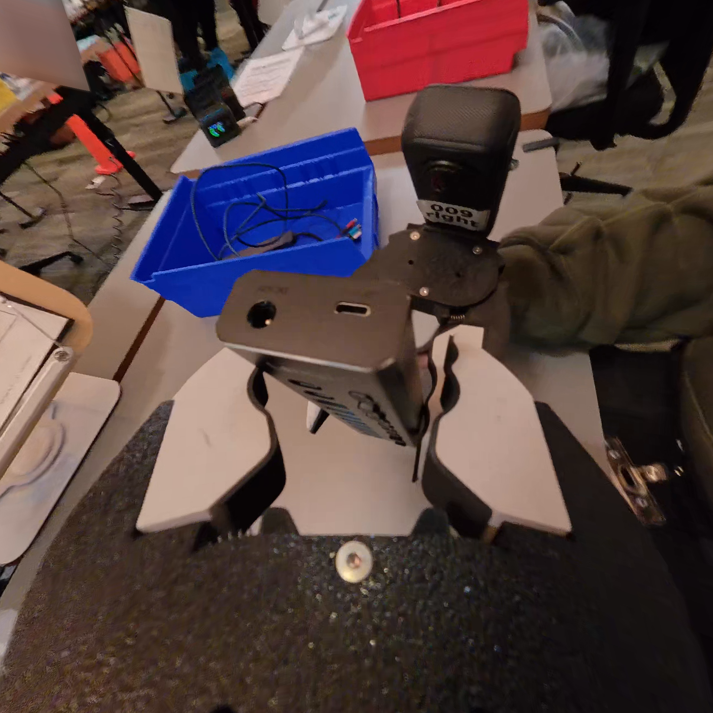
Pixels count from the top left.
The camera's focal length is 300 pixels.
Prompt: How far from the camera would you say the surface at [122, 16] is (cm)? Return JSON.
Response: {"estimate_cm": 290.0}

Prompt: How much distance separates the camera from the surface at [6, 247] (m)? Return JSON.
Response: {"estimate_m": 2.468}

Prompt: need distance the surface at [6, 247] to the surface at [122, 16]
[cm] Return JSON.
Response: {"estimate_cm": 251.3}

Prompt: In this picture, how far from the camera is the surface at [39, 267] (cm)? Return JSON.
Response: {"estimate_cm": 192.2}

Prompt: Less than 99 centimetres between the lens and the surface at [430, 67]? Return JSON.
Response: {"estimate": true}

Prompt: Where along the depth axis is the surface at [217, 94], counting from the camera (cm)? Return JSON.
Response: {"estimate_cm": 64.8}

